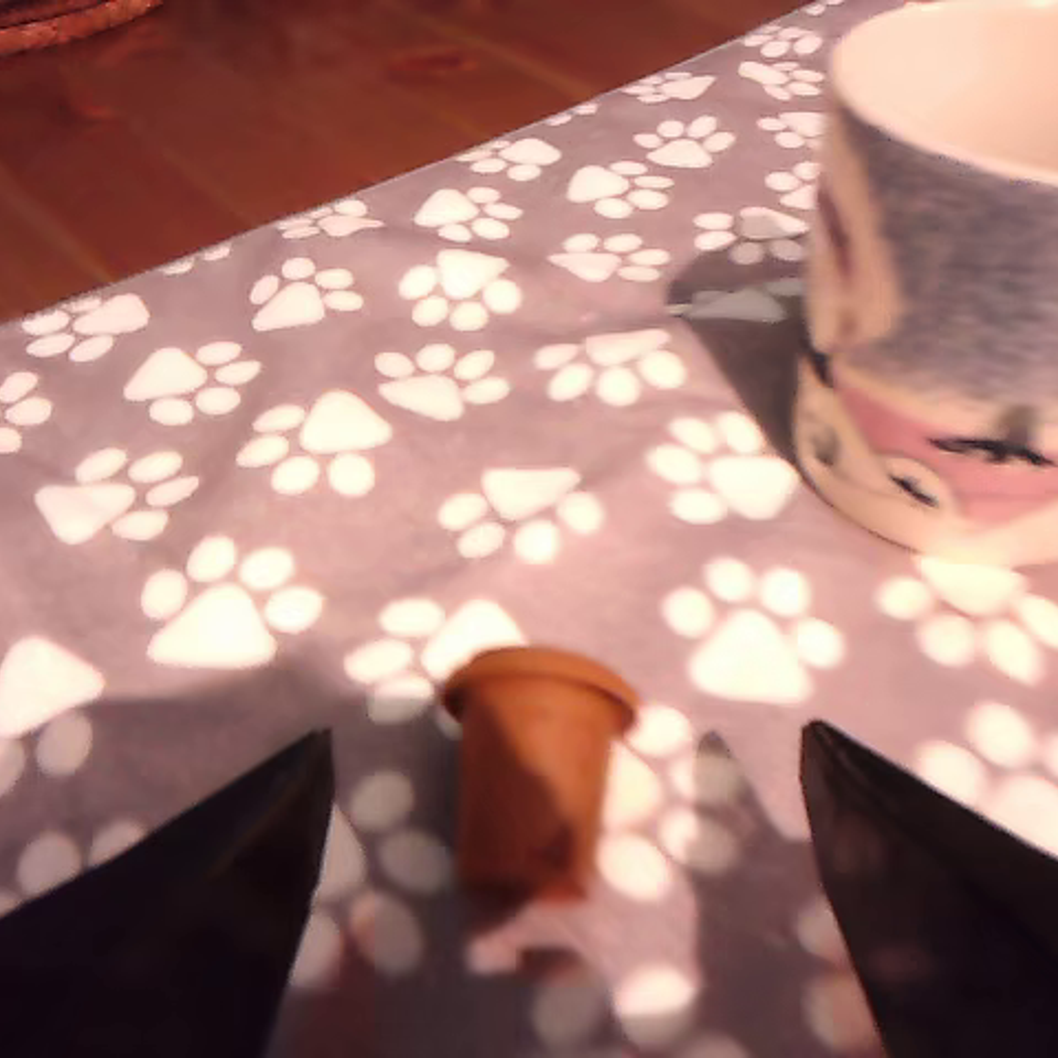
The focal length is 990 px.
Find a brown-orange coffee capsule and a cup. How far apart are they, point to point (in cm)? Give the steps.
Brown-orange coffee capsule: at (536, 761), depth ≈ 14.0 cm
Cup: at (1034, 265), depth ≈ 14.7 cm
Offset in the image plane ≈ 10.2 cm
Depth offset = 14.7 - 14.0 = 0.7 cm
Straight-line distance = √(offset in the image plane² + depth offset²) = √(10.2² + 0.7²) = 10.2 cm
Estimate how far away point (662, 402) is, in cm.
22.5
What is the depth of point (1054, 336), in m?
0.153
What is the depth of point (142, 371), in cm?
24.5
